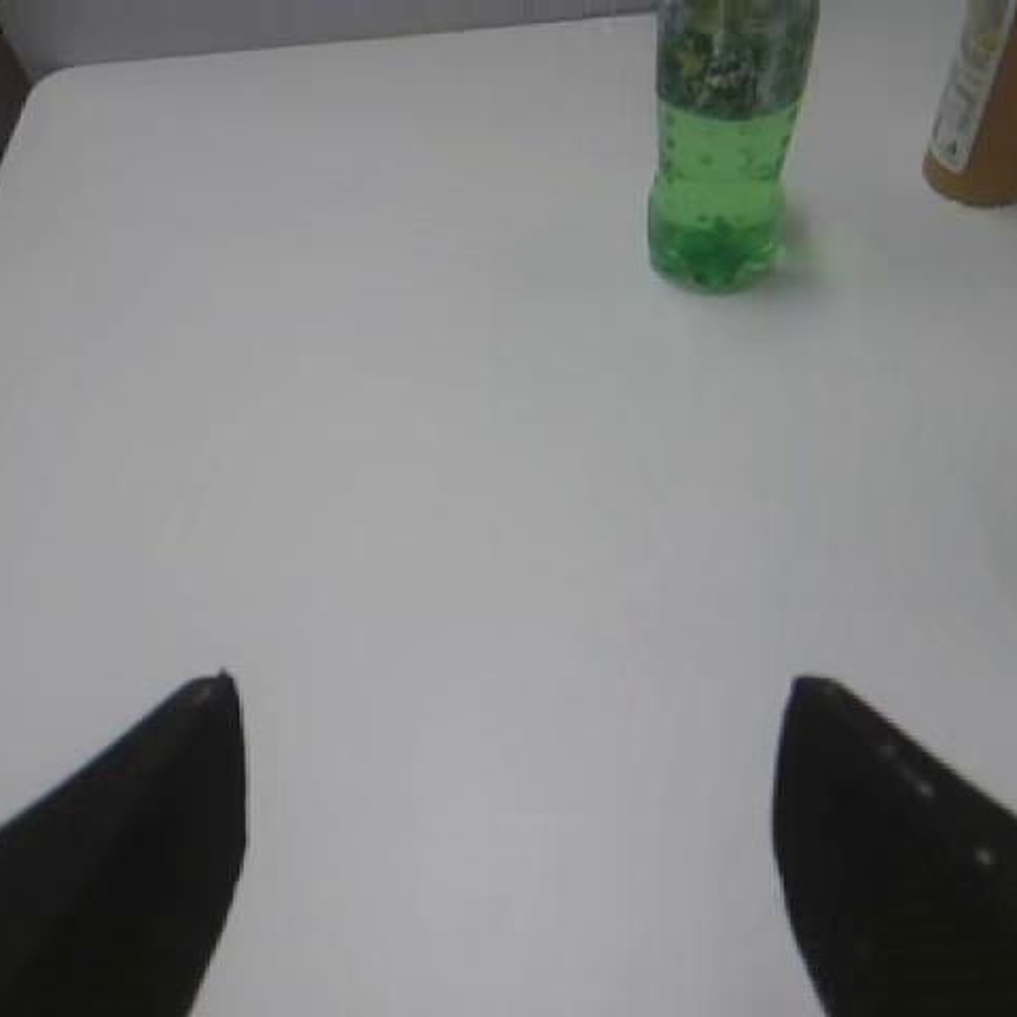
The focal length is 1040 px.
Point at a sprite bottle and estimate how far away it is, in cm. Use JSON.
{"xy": [732, 62], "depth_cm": 36.0}
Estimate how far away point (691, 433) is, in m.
0.424
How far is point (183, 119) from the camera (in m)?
0.565
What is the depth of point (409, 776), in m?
0.345
